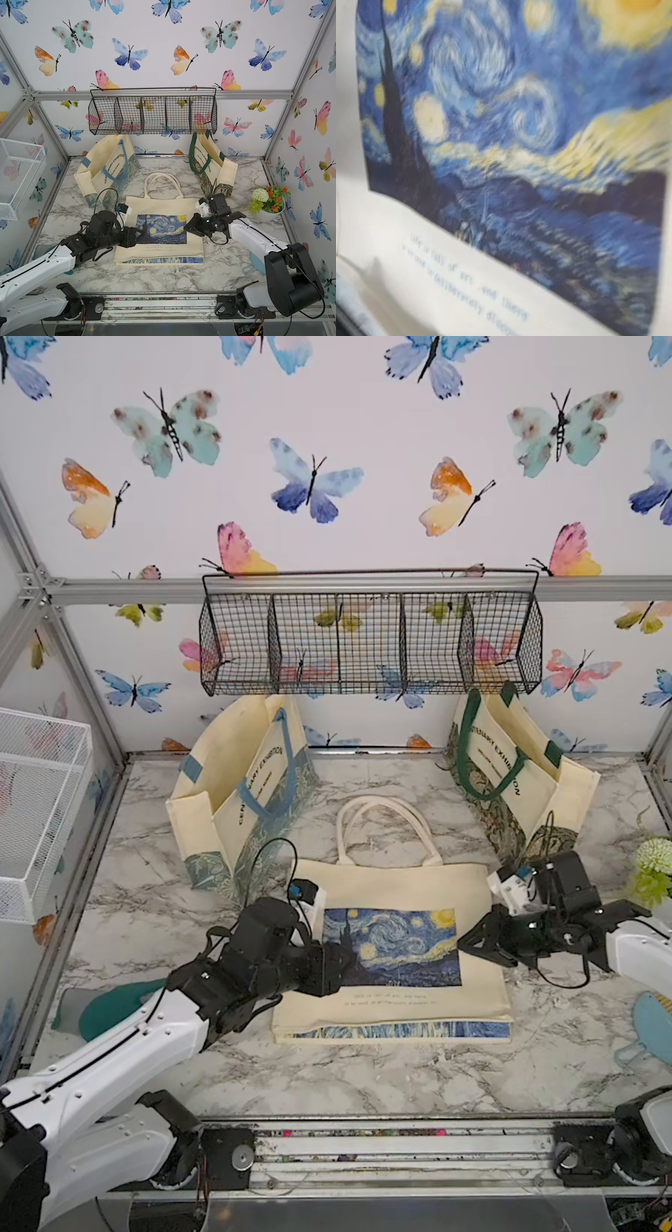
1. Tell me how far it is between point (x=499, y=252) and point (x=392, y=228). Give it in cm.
About 12.5 centimeters
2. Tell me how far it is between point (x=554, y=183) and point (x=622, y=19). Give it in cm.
About 7.3 centimeters
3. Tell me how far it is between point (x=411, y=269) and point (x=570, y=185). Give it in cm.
About 17.4 centimeters
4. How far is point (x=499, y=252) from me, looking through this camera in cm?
About 21.8 centimeters
